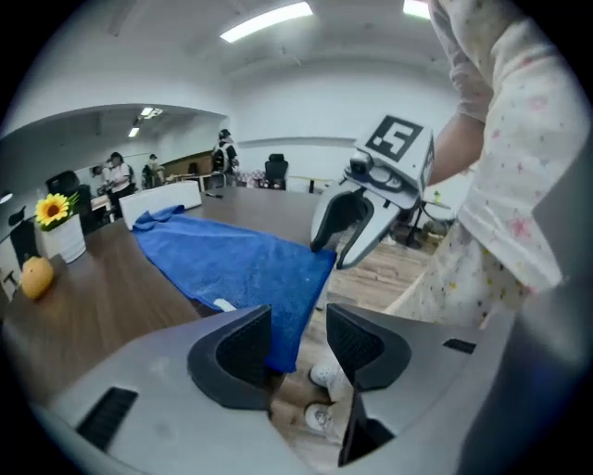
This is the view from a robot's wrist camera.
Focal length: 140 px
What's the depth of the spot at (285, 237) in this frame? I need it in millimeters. 249 millimeters.
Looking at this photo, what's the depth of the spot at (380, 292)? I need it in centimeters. 102.2 centimeters.
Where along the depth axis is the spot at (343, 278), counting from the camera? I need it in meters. 1.175 meters.
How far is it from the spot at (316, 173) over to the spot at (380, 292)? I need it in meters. 2.331 meters.
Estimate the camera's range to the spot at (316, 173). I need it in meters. 2.582 meters.
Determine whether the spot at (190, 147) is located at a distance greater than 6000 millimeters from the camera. No.
